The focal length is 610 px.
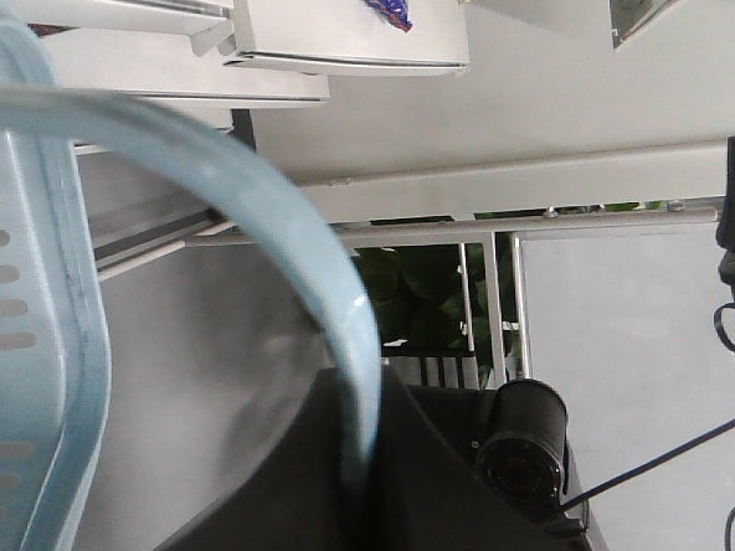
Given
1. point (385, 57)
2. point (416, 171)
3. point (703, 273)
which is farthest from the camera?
point (416, 171)

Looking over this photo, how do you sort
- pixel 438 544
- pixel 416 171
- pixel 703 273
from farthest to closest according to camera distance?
1. pixel 416 171
2. pixel 703 273
3. pixel 438 544

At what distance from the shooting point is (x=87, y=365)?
0.904ft

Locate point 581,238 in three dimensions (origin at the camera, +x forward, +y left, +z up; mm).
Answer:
(1134, -391, 67)

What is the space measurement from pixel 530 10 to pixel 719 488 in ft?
3.187

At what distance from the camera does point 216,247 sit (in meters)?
1.602

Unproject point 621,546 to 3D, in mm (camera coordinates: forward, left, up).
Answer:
(1256, -501, -535)

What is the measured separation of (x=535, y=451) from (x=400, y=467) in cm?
39.7

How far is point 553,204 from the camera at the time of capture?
1299mm

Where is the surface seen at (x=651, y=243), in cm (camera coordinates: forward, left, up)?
(109.1, -49.5, 5.6)

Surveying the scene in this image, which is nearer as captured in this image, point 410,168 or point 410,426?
point 410,426

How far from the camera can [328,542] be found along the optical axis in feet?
0.215

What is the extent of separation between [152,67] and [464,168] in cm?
74.1

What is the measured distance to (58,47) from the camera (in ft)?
2.148

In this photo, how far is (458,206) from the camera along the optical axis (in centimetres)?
136.4

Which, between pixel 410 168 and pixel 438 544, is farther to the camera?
pixel 410 168

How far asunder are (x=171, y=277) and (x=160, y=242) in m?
0.087

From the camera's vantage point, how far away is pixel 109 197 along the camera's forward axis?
127.8 centimetres

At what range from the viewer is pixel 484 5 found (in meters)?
1.249

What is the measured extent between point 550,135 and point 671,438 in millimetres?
626

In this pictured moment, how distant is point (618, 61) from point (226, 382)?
3.859 feet

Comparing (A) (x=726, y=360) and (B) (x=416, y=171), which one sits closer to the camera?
(A) (x=726, y=360)

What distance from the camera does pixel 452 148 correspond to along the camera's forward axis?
4.414 feet
